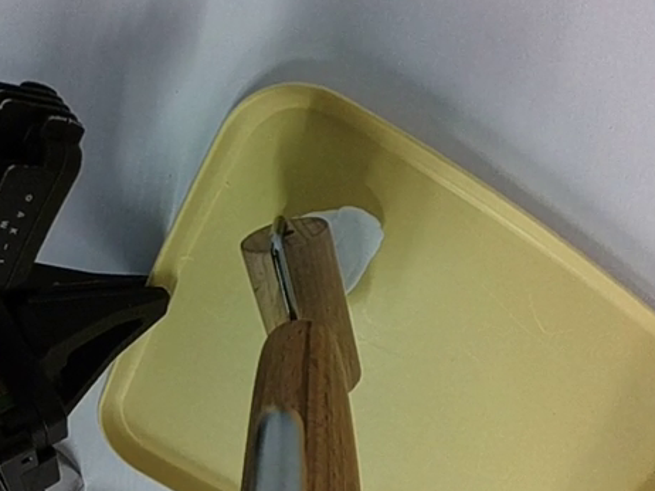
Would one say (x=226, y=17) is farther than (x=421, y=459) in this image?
No

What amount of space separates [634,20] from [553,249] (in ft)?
0.368

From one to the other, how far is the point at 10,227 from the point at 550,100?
0.202 meters

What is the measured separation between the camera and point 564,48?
0.181m

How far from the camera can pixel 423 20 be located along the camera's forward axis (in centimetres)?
18.5

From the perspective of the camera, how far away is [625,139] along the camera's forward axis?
0.617 feet

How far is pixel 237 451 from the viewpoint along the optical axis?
0.243 metres

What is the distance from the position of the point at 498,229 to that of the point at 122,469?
25.1 cm

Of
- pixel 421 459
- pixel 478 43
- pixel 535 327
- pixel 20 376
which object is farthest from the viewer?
pixel 421 459

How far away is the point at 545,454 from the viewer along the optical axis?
229 mm

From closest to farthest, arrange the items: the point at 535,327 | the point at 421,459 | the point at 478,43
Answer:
the point at 478,43, the point at 535,327, the point at 421,459

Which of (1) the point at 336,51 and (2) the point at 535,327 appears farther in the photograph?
(2) the point at 535,327

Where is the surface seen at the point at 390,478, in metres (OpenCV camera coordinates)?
(0.035, 0.124, 0.240)

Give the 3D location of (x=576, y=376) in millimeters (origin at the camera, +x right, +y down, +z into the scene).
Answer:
(125, 63, 216)

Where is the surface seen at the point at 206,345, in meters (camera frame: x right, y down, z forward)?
(-0.059, 0.048, 0.228)

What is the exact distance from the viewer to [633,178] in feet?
0.630

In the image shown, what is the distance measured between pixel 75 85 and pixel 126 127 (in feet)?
0.116

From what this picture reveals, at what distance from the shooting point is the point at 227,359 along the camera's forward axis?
22.9 cm

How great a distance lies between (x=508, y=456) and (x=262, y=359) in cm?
17.7

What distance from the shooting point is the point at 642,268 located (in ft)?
0.661

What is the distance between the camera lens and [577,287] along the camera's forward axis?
0.675ft

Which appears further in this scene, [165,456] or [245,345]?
[165,456]

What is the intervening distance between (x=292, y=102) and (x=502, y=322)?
0.134m
